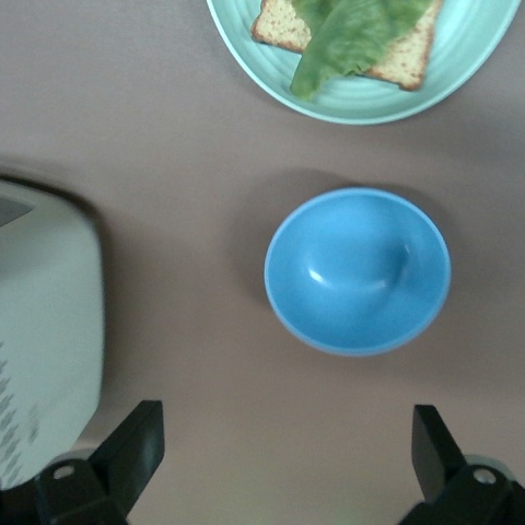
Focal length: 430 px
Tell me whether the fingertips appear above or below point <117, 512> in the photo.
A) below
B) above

B

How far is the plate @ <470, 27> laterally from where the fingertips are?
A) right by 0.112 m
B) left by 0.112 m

A

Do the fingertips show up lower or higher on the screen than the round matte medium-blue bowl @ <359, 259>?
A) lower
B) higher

A

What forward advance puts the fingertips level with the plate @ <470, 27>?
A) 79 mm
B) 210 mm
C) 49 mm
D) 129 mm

D

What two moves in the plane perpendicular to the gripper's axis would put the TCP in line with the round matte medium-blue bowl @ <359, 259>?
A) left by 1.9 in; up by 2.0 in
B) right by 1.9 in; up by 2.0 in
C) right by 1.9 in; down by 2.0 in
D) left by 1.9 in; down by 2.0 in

B

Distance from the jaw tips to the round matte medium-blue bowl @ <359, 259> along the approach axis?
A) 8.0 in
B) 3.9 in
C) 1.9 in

A

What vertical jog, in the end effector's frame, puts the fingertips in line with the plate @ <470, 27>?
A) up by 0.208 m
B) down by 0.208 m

A

